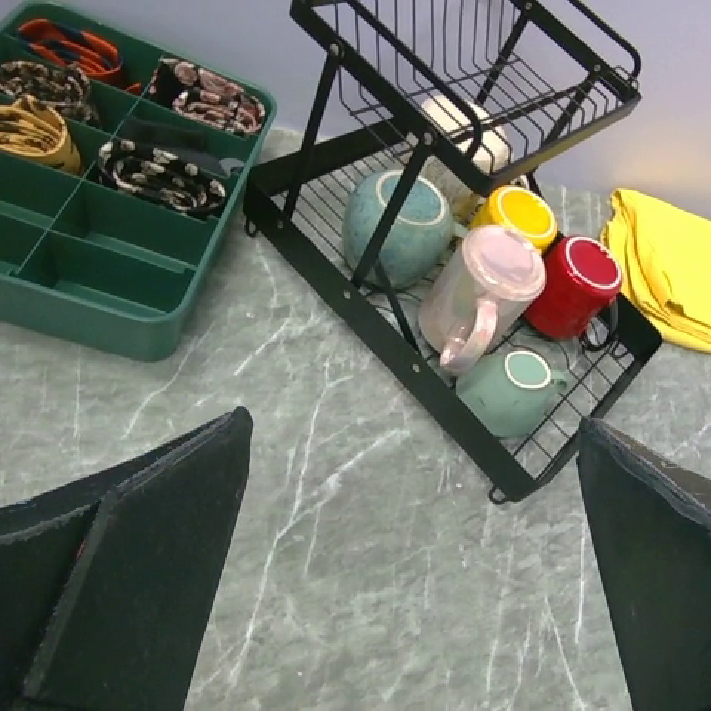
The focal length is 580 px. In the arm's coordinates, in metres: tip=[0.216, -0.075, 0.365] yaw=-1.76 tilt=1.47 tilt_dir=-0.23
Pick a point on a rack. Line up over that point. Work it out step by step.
Rack: pixel (408, 345)
Spot straight below the gripper: (237, 626)
Error right in the image ≈ 0.095 m
Error up in the image ≈ 0.228 m
Image right, in the arm's axes = (cos(yaw), sin(yaw)) = (cos(-1.76), sin(-1.76)) = (-0.188, -0.982)
Image up, in the arm's axes = (-sin(yaw), cos(yaw)) = (0.982, -0.188)
Move = error right × image right + error up × image up = 0.095 × (-0.188, -0.982) + 0.228 × (0.982, -0.188) = (0.206, -0.136) m
Target = tip + move = (0.216, -0.075) + (0.206, -0.136) = (0.422, -0.211) m
Length of the move = √(0.206² + (-0.136)²) = 0.247 m
Lined up already (within 0.02 m)? 0.247 ≥ 0.02, so no
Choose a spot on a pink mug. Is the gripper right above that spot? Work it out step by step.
Pink mug: pixel (480, 289)
Spot straight below the gripper: (237, 626)
Error right in the image ≈ 0.139 m
Error up in the image ≈ 0.264 m
Image right, in the arm's axes = (cos(yaw), sin(yaw)) = (cos(-1.76), sin(-1.76)) = (-0.188, -0.982)
Image up, in the arm's axes = (-sin(yaw), cos(yaw)) = (0.982, -0.188)
Move = error right × image right + error up × image up = 0.139 × (-0.188, -0.982) + 0.264 × (0.982, -0.188) = (0.233, -0.186) m
Target = tip + move = (0.216, -0.075) + (0.233, -0.186) = (0.449, -0.261) m
Length of the move = √(0.233² + (-0.186)²) = 0.298 m
Lined up (within 0.02 m)? 0.298 ≥ 0.02, so no
